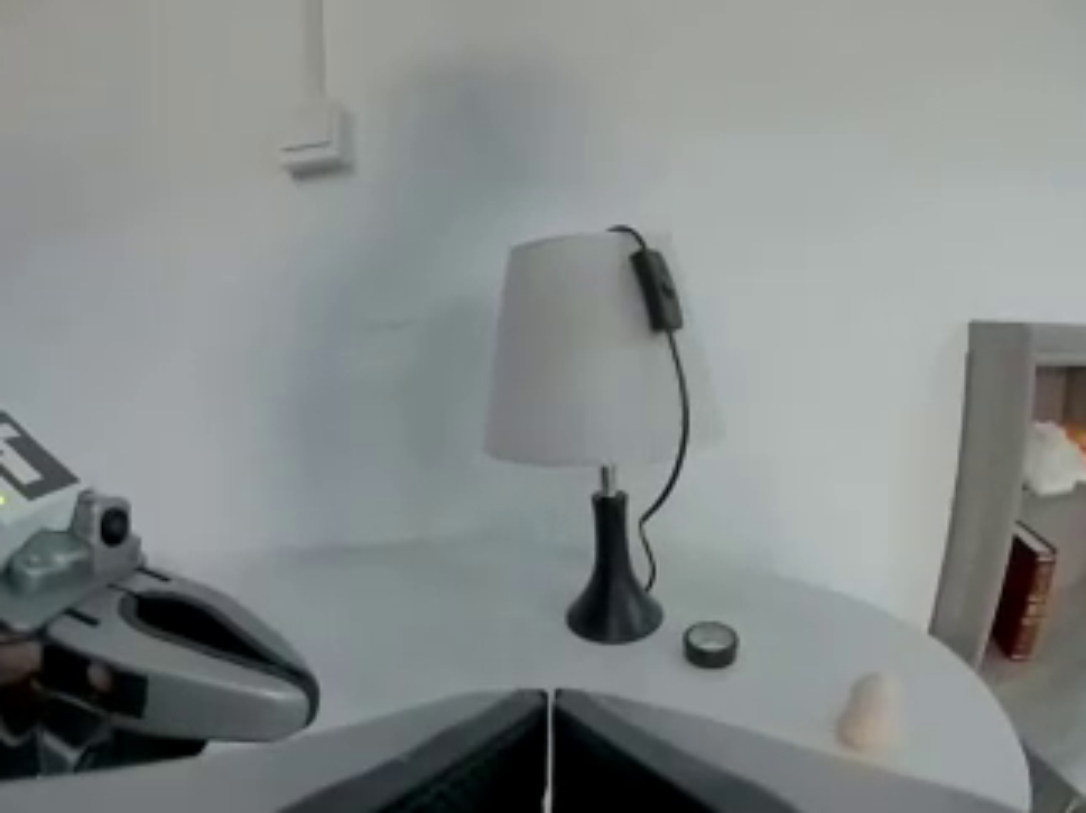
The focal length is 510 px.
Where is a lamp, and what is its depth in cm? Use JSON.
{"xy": [583, 377], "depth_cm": 35.5}
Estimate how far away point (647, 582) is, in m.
0.571
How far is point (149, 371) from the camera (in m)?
0.646
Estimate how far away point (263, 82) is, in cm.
57.1
